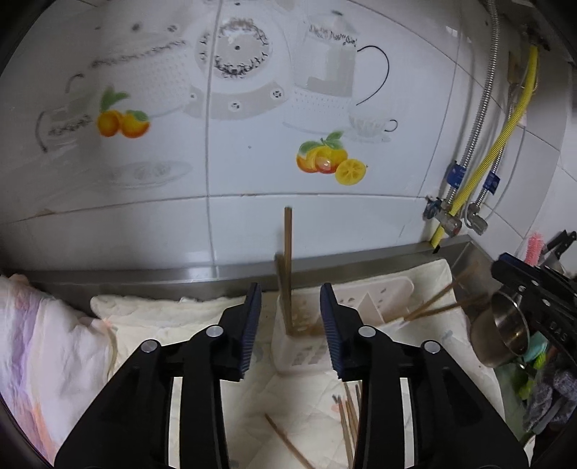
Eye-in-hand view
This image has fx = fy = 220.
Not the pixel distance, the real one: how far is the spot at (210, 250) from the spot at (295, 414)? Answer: Around 26.7cm.
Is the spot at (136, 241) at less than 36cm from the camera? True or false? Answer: True.
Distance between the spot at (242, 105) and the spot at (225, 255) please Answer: Around 19.9cm.
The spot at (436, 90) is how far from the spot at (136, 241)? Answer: Around 46.8cm.
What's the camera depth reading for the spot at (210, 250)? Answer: Around 28.9cm.
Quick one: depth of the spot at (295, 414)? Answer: Around 23.9cm.
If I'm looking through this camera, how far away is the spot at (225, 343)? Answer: Around 7.7cm.
